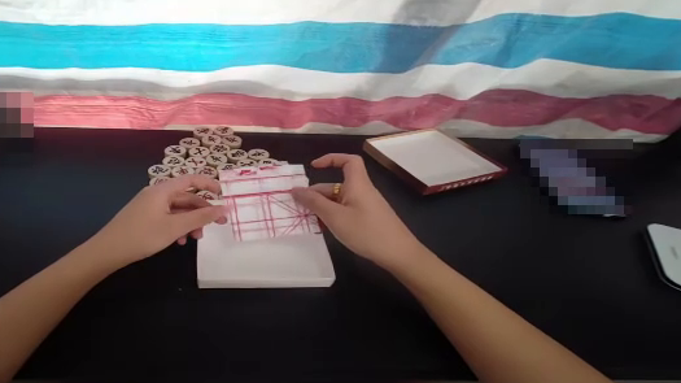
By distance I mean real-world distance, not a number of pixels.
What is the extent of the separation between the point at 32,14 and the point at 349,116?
399 millimetres

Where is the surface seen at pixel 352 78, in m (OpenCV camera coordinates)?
(0.013, -0.173, 0.485)

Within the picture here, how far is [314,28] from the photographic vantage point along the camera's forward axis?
16.26 inches

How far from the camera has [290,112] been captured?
53.2cm

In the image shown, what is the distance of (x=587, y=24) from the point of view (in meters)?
0.50

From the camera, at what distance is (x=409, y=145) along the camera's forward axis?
56.8 centimetres

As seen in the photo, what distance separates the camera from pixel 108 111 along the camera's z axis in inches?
18.78

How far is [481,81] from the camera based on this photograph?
0.54 meters

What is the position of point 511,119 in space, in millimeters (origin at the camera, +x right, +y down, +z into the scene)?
(233, -138, 665)

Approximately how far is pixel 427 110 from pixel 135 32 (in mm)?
390

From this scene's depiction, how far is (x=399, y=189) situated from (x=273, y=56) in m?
0.25

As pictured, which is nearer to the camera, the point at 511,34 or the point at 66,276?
the point at 66,276

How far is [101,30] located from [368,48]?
27.7cm

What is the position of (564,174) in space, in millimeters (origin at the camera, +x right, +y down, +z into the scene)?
(257, -31, 588)

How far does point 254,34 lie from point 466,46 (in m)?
0.24

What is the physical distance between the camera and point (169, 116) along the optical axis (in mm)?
509

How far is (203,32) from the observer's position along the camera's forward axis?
0.38 meters

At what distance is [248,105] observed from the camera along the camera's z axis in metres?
0.50

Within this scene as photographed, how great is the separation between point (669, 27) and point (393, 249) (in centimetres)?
46.1
